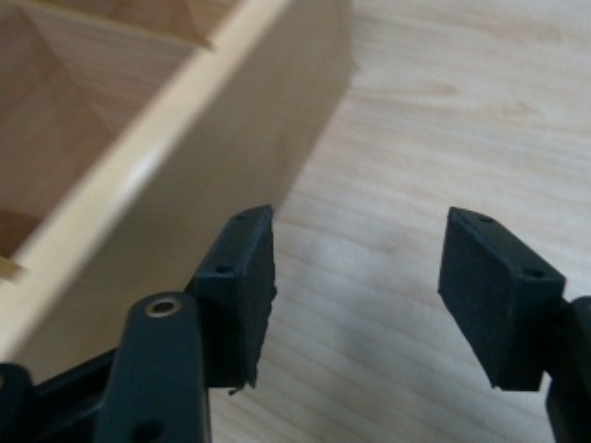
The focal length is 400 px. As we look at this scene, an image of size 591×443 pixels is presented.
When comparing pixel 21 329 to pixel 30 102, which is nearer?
pixel 21 329

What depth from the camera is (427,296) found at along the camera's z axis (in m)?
0.142

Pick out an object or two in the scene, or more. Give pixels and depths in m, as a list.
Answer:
- box wall [205,174]: 0.108 m

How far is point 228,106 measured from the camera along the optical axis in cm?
10.7

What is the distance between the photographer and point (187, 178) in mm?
101

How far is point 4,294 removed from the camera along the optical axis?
0.245ft

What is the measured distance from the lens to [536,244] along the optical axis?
0.483ft

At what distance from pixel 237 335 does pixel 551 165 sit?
0.158 metres

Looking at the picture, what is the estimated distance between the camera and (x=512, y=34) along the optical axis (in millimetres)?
209

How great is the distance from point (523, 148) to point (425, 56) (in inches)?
2.86

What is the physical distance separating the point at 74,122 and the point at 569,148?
20.4 cm

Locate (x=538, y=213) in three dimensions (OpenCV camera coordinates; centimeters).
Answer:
(9.7, -0.3, 15.4)

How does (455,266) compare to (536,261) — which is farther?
(455,266)

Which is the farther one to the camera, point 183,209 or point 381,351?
point 381,351

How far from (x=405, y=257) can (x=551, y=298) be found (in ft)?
0.277

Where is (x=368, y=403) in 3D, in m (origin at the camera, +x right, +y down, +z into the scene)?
(0.023, 0.058, 0.127)

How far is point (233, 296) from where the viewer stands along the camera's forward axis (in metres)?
0.070

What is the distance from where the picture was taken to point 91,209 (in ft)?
0.272
